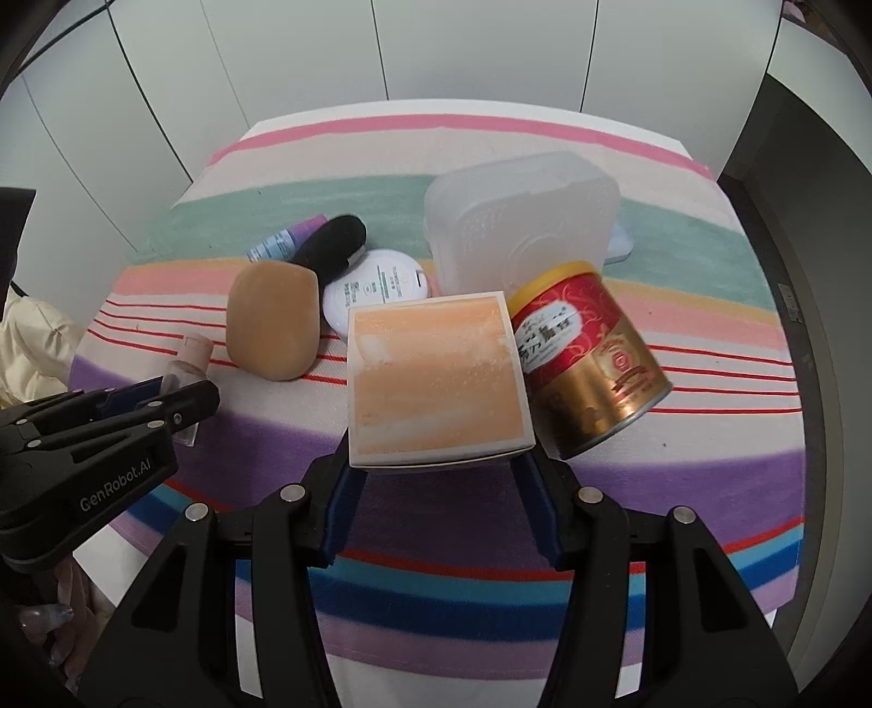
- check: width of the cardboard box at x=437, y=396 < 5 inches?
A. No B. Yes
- B. Yes
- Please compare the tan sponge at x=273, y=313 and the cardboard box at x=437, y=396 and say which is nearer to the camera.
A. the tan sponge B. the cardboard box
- B. the cardboard box
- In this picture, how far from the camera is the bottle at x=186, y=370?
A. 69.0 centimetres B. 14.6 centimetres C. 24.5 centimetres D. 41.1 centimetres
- B. 14.6 centimetres
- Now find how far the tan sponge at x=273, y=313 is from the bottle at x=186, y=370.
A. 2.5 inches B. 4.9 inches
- A. 2.5 inches
